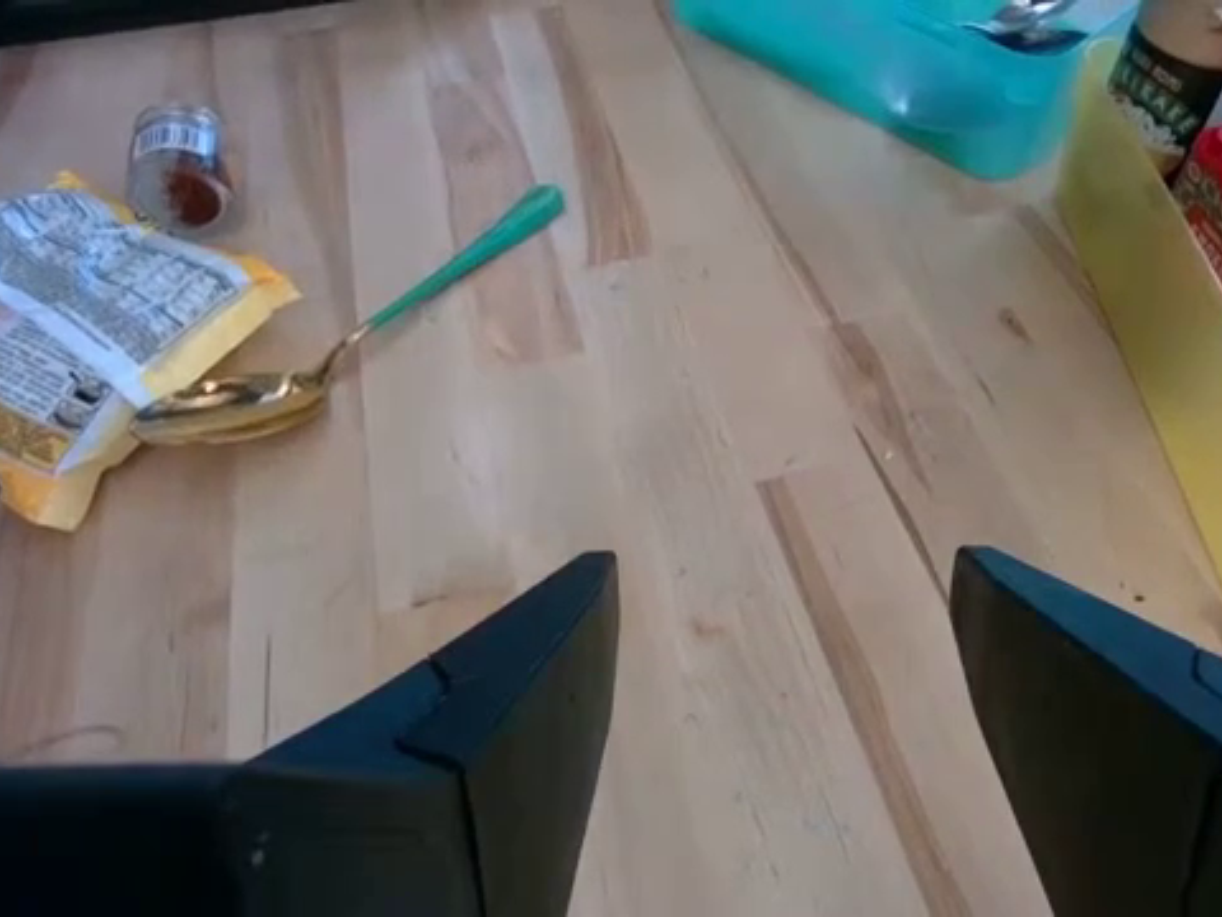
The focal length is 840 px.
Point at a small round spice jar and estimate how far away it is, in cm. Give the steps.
Pixel: (179, 187)
Edge pixels: (128, 170), (225, 170)
Size in pixels = 225 - 128 = 97 px
Actual size ≈ 4.3 cm
Depth = focal length · actual size / size in pixels = 840 · 4.3 / 97 = 37.2 cm
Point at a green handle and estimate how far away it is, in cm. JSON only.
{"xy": [540, 205], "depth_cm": 38.7}
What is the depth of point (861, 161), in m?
0.412
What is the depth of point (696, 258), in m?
0.369
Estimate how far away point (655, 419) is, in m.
0.316
